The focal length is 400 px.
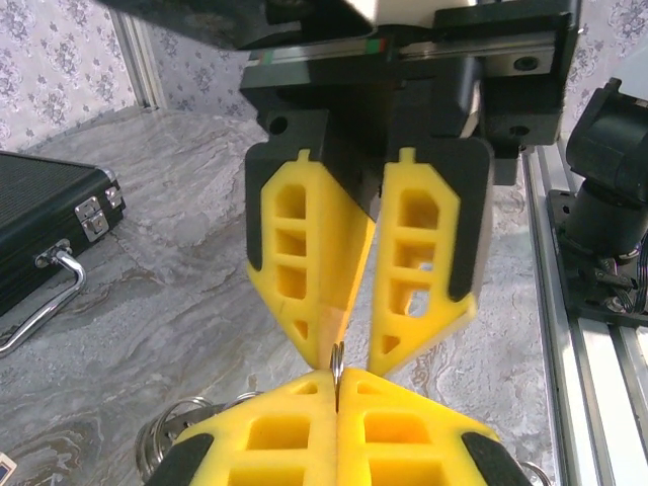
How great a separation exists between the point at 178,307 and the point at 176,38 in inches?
24.26

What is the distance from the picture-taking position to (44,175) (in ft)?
1.29

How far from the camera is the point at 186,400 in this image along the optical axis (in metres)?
0.27

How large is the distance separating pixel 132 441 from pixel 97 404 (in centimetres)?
4.2

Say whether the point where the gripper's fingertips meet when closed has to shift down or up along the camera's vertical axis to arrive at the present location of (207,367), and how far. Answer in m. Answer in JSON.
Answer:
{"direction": "down", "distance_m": 0.056}

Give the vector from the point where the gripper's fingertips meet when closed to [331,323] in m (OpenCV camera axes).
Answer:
(0.000, -0.010, 0.032)

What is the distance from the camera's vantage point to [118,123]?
0.69 meters

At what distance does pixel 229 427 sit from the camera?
66mm

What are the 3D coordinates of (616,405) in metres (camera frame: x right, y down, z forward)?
(0.193, 0.109, 0.264)

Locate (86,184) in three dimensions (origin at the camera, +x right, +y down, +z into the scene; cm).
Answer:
(-23.9, -5.8, 38.8)

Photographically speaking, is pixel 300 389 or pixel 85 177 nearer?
pixel 300 389

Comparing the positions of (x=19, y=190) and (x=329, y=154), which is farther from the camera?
(x=19, y=190)

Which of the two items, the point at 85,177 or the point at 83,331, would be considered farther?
the point at 85,177

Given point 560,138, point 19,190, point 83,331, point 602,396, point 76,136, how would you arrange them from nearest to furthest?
point 602,396 → point 83,331 → point 19,190 → point 560,138 → point 76,136

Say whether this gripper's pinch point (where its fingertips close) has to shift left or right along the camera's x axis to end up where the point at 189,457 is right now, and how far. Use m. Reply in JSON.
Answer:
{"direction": "left", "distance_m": 0.022}

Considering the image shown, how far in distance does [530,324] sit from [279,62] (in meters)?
0.29

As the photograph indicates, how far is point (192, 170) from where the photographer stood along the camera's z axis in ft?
1.76

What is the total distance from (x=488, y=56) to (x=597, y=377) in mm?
276

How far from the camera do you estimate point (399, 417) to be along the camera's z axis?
0.234 ft

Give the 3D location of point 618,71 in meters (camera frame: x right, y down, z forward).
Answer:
(0.221, -0.132, 0.300)

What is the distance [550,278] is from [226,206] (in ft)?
1.14

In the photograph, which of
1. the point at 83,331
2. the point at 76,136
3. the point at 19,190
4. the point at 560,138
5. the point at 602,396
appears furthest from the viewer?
the point at 76,136

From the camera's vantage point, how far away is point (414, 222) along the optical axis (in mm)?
109

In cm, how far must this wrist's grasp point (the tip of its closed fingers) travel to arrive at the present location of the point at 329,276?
3.8

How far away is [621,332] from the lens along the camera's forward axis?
1.026ft

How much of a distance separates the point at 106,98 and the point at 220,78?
216mm

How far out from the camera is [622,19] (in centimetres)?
51.3
